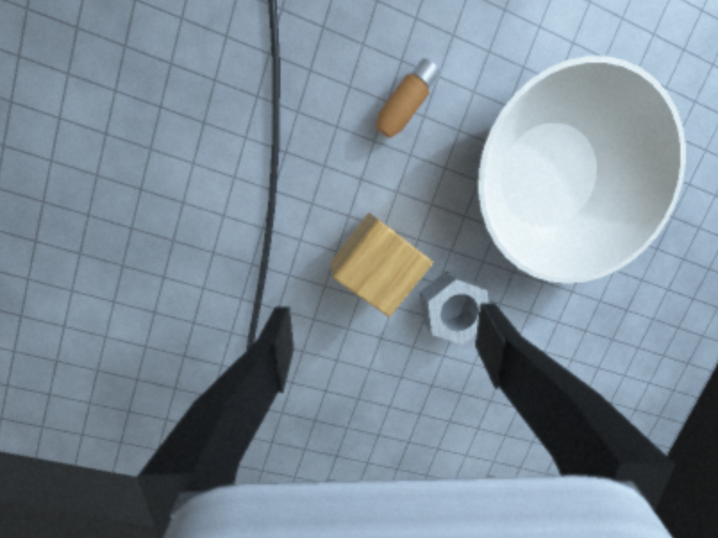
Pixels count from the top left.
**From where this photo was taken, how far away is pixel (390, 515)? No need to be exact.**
7 centimeters

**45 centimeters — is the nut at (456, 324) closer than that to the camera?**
Yes

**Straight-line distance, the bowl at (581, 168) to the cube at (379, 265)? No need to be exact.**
15 centimeters

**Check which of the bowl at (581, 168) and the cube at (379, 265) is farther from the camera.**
The bowl

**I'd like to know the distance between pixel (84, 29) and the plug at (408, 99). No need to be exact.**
17 centimeters

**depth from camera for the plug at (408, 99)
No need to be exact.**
21 centimeters

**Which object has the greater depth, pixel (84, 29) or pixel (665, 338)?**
Pixel (665, 338)

